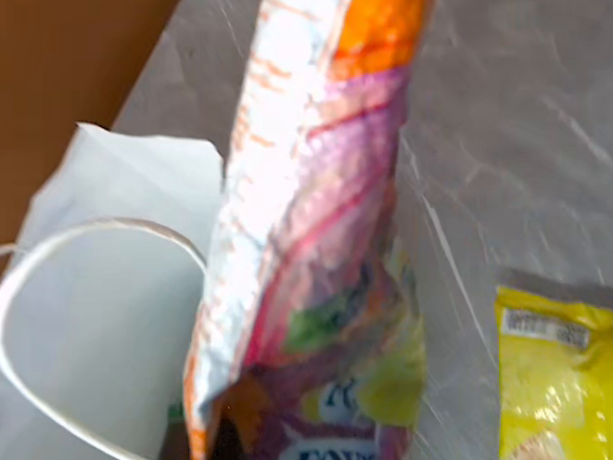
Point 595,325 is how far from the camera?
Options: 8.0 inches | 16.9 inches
16.9 inches
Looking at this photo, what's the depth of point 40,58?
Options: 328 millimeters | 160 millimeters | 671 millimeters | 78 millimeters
671 millimeters
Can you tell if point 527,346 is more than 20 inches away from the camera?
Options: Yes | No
No
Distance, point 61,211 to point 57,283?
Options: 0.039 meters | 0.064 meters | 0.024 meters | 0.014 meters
0.039 meters
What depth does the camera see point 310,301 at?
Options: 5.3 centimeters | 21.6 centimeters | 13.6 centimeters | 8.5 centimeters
8.5 centimeters
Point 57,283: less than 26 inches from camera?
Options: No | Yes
Yes
